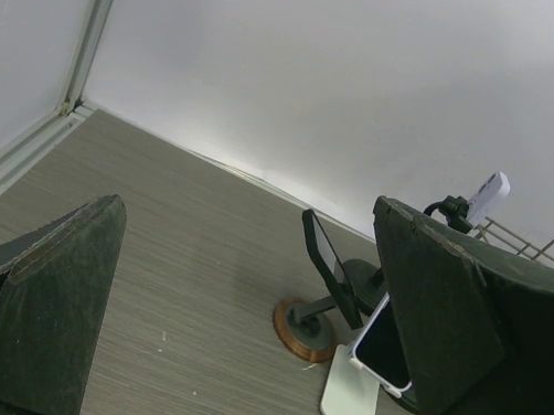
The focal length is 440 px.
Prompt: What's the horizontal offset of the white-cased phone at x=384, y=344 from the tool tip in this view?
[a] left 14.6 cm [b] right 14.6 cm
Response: b

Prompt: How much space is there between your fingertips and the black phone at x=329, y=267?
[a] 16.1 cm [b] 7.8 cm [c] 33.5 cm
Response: c

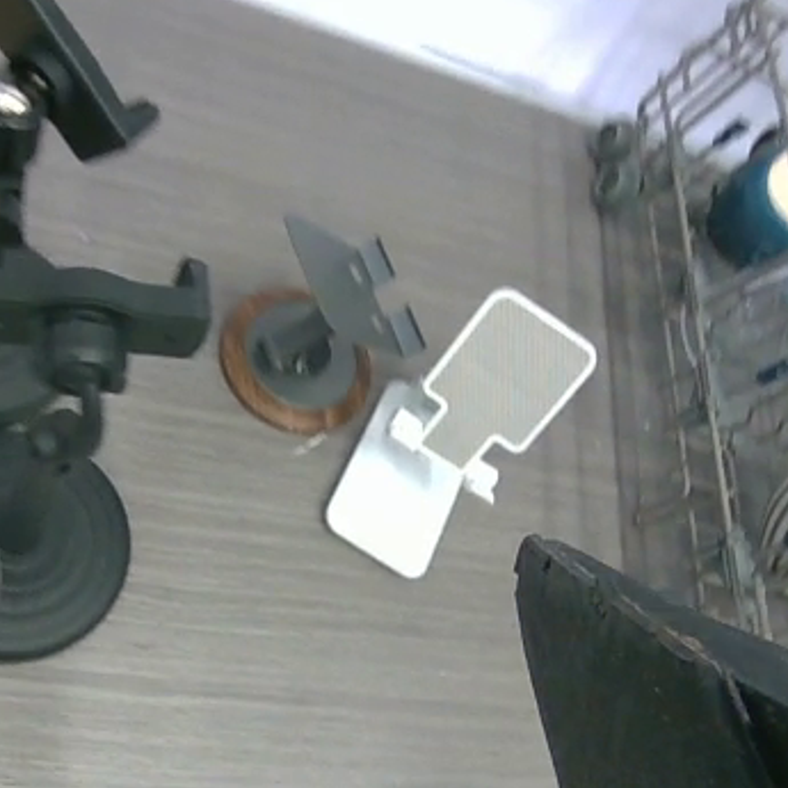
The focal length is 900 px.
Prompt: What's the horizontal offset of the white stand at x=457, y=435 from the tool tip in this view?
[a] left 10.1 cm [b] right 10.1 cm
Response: b

